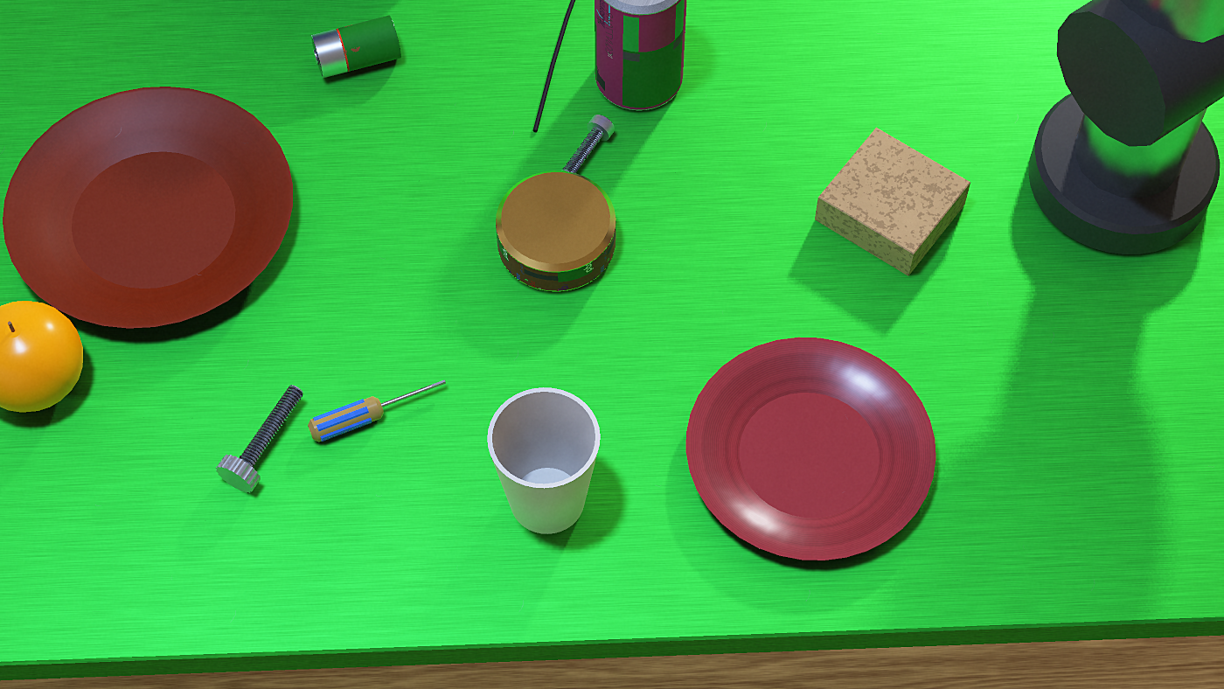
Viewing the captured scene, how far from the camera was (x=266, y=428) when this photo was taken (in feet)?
4.706

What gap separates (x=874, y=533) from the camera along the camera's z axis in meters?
1.401

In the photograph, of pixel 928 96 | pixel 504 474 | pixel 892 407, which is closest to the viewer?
pixel 504 474

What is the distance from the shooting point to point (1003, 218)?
1.542 metres

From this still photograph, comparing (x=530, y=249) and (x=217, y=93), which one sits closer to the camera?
(x=530, y=249)

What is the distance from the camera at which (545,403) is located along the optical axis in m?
1.376

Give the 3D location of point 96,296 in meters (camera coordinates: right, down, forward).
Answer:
(-0.362, -0.033, 1.494)

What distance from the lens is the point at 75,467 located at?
1441 millimetres

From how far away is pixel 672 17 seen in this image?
1.502m

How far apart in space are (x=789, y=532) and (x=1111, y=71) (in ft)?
1.208

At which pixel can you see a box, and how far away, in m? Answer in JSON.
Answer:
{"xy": [892, 201], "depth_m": 1.512}

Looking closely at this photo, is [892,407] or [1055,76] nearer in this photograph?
[892,407]

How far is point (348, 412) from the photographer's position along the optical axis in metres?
1.443

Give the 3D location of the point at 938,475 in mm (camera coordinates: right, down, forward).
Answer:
(221, 88, 1440)

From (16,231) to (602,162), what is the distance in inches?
16.67

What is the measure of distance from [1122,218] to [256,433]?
24.47 inches

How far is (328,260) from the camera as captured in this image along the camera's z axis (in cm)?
152.3

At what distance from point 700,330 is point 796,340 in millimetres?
70

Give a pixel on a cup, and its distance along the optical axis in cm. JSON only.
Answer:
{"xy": [545, 454], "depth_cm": 142.4}
